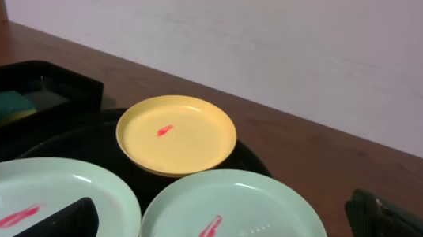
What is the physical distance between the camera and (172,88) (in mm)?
615

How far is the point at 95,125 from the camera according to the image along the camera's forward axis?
0.420 metres

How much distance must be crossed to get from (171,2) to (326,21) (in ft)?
1.144

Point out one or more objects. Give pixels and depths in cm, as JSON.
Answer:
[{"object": "yellow plate", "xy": [176, 134], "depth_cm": 41.4}]

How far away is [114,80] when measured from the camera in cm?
59.7

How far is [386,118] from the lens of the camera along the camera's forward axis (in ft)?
1.762

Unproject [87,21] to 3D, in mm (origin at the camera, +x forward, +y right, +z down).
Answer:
(733, -352, -278)

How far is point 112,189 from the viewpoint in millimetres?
298

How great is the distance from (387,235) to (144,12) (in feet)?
2.253

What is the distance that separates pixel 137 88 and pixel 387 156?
550 millimetres

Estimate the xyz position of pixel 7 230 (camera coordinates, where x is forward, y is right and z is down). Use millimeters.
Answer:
(235, -187, 103)

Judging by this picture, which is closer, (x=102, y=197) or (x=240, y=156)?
(x=102, y=197)

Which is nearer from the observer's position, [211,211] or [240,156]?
[211,211]

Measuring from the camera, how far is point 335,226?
328 mm

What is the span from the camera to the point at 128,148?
0.374 meters

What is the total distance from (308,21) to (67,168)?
495 mm

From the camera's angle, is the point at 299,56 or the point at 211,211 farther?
the point at 299,56

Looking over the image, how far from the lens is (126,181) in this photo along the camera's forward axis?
330 millimetres
